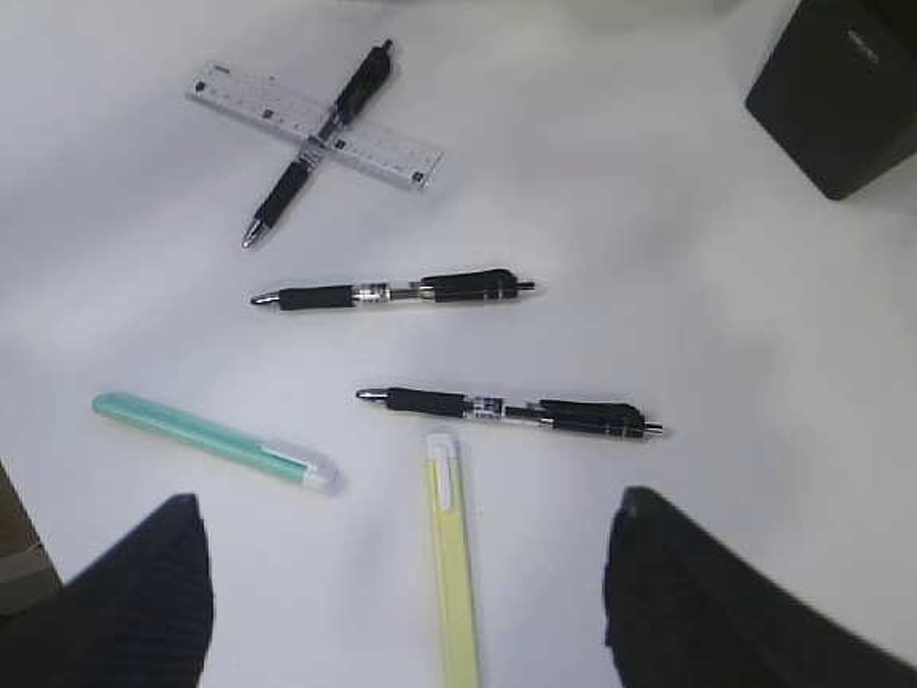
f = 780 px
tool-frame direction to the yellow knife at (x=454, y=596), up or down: down
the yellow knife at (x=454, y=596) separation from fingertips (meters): 0.25
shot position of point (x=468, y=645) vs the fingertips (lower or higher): lower
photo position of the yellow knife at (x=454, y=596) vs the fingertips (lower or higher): lower
